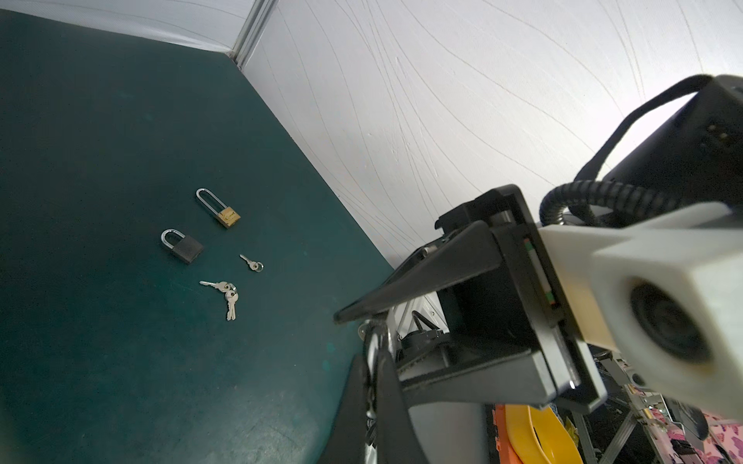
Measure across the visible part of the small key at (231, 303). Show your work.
Real span ≈ 3.9 cm
Endpoints: (231, 290), (231, 319)
Span in the image = 319 - 290 = 29 px
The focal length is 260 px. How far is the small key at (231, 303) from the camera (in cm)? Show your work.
Distance from the camera = focal length × real span / span in the image = 260 × 3.9 / 29 = 35.0 cm
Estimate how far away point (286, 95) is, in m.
0.71
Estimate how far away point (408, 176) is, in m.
0.66
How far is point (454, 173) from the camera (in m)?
0.62
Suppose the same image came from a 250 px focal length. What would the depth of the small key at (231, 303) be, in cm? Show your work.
Distance from the camera = focal length × real span / span in the image = 250 × 3.9 / 29 = 33.6 cm
